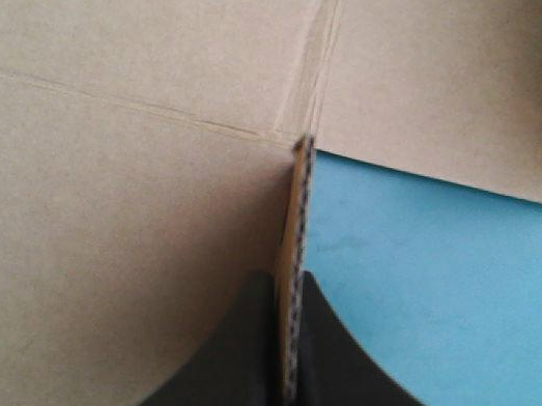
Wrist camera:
Does the photo show a flat box panel? Answer in JSON.
Answer:
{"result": true}
I'd like the distance from the camera to the spot at (462, 2). Report lengths in cm. Round it. Answer in JSON.
Answer:
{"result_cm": 18}
How distant is the spot at (32, 108) from the spot at (283, 226)? Report lengths in cm. Round it. Answer in JSON.
Answer:
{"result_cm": 9}
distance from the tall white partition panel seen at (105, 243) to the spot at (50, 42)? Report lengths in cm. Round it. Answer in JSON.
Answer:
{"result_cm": null}
